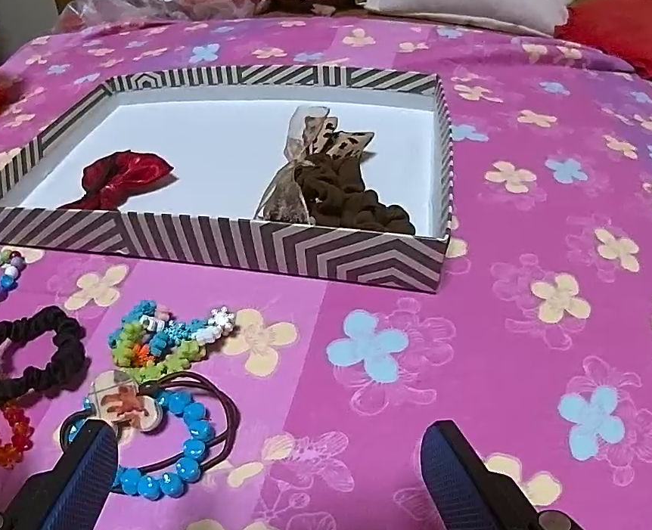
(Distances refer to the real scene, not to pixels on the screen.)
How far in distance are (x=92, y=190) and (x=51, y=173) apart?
0.337 feet

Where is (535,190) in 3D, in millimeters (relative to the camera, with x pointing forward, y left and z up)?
(316, -155, 57)

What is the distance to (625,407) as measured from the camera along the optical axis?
188 mm

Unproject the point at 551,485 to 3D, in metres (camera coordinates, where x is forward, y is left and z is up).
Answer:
(0.164, -0.098, -0.088)

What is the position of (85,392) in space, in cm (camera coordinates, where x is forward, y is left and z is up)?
(20.0, 11.7, -6.2)

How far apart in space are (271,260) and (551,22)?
32.94 inches

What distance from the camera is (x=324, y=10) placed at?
0.839 metres

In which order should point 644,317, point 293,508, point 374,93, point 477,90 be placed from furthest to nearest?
1. point 477,90
2. point 374,93
3. point 644,317
4. point 293,508

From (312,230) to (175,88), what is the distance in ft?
0.957

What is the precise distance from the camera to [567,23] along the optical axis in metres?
0.738

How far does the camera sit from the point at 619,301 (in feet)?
0.777

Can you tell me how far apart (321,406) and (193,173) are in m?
0.212

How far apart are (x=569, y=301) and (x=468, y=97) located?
0.269 metres

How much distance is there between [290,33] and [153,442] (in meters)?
0.593

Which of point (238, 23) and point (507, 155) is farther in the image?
point (238, 23)

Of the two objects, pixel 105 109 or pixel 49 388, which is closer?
pixel 49 388

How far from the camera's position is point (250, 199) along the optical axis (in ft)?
1.006

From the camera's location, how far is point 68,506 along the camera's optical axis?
0.073 m

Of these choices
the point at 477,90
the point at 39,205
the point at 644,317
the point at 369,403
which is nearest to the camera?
the point at 369,403

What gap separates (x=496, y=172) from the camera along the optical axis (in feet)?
1.090

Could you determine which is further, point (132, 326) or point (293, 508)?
point (132, 326)

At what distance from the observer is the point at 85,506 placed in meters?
0.082

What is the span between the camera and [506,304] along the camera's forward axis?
0.778 feet
